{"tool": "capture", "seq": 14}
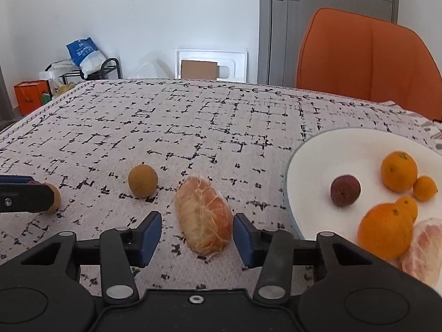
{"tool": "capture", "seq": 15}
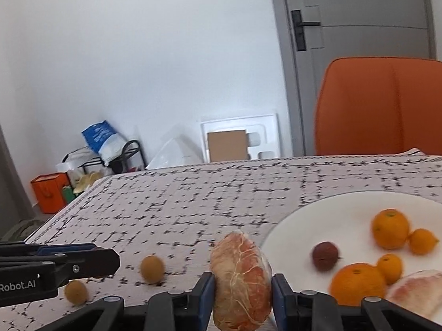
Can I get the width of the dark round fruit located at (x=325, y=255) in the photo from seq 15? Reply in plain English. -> Probably around 0.024 m.
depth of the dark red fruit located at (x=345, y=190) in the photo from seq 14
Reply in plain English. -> About 0.174 m.
